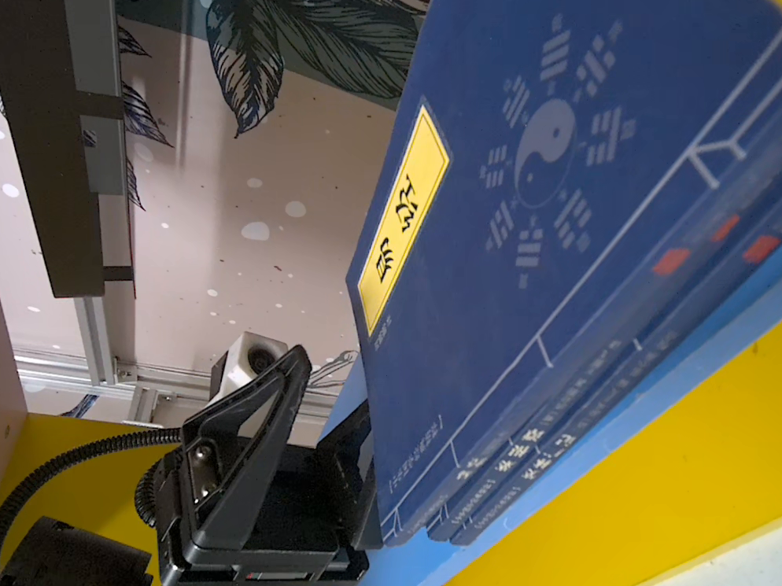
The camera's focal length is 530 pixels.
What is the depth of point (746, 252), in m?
0.111
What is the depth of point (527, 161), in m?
0.131
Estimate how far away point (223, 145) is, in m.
0.526
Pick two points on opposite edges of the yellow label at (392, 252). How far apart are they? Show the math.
Physical size ~ 8.7 cm
Opposite edges: (366, 325), (437, 128)
Apparent size = sqrt((437 - 366)**2 + (325 - 128)**2) = 209 px
